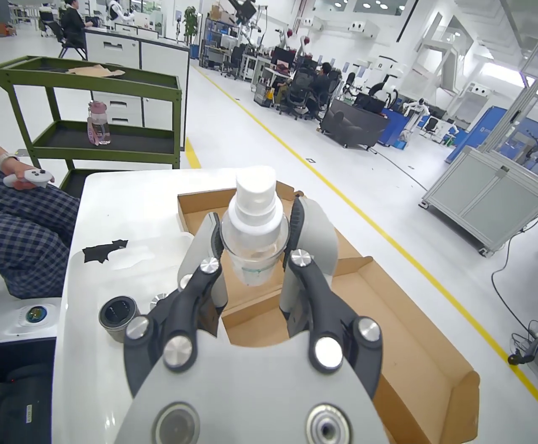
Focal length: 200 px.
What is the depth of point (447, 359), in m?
0.396
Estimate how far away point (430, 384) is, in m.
0.357
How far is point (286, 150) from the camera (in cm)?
261.8
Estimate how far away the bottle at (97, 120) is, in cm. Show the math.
Actual size ≈ 21.1 cm
Edge pixels: (96, 101), (99, 144)
Apparent size = √((99 - 96)² + (144 - 101)²) = 43 px
Distance from the camera = focal length × actual size / apparent size = 200 × 21.1 / 43 = 98.1 cm
